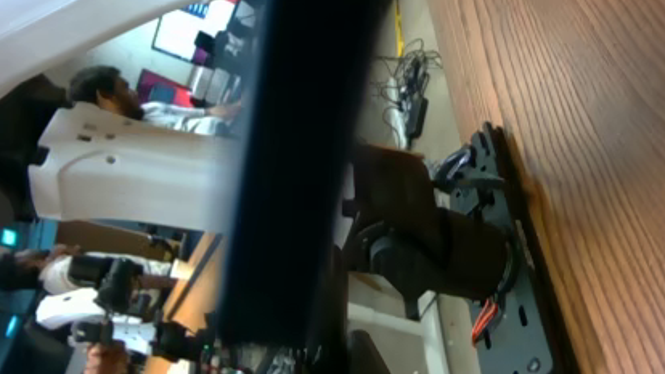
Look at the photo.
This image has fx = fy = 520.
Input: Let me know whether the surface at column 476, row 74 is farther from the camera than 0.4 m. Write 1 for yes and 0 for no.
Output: 1
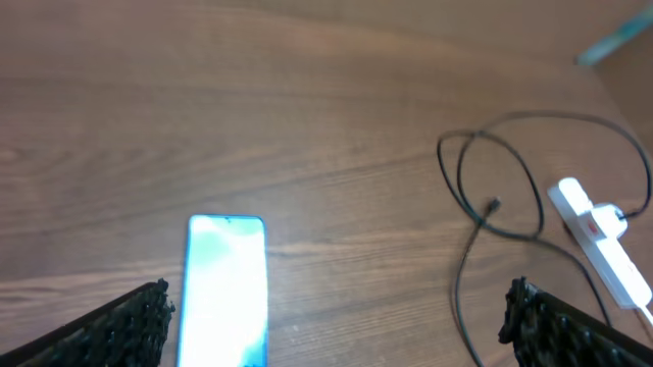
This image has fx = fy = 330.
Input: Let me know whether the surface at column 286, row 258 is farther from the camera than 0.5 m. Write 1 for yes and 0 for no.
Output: 0
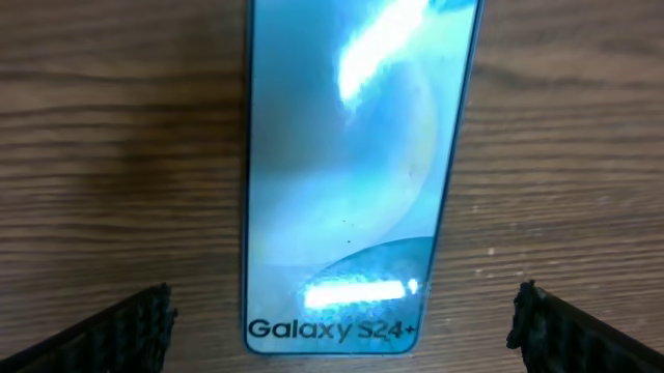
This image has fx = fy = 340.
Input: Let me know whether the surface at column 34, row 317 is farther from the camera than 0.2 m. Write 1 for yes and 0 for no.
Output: 0
